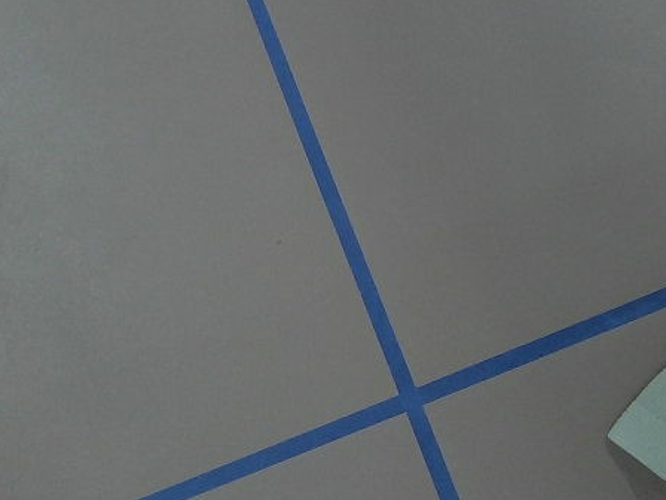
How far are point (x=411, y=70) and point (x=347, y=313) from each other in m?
0.151 meters.
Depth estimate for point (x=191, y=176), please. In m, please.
0.429 meters.
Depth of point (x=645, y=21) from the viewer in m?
0.394 meters.
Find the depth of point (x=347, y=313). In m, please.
0.396 meters.
